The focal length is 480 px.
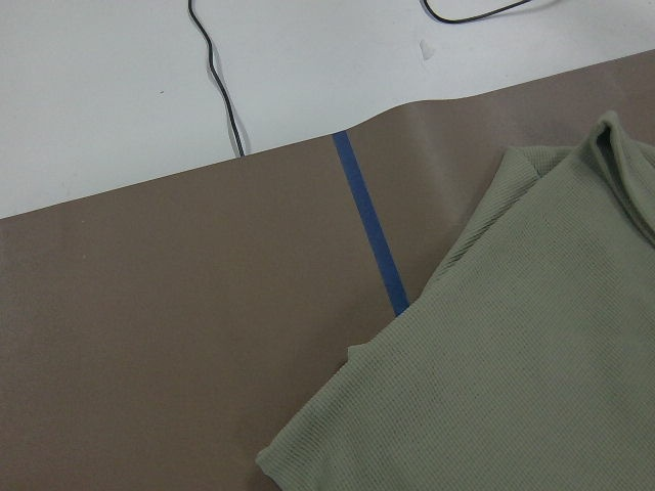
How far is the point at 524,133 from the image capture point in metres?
0.328

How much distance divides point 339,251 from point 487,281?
0.092 metres

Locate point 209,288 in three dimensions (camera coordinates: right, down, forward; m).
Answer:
(-0.073, 0.025, 0.295)

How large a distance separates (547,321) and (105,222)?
283mm

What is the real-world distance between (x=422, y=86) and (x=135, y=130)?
0.287m

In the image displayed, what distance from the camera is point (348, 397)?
0.871ft

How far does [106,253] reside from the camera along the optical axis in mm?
306

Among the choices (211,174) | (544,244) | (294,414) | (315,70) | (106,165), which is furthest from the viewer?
(315,70)

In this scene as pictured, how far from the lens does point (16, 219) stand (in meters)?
0.317

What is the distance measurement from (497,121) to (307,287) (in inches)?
6.98

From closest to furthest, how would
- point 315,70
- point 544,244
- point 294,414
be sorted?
point 294,414, point 544,244, point 315,70

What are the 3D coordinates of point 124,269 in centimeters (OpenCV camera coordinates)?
(-12.9, 1.3, 30.1)

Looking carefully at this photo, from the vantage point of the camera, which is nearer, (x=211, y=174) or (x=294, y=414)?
(x=294, y=414)

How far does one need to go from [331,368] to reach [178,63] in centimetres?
38.1

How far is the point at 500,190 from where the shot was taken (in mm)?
311

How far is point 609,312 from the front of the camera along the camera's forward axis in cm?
27.8

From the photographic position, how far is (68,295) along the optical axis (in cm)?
29.7

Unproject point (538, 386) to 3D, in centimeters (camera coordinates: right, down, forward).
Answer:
(11.7, 7.6, 26.4)

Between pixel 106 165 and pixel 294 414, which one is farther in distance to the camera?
pixel 106 165

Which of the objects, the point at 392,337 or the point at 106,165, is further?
the point at 106,165

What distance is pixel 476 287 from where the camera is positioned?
11.25 inches

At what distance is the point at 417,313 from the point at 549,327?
76 mm

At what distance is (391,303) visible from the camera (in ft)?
0.941
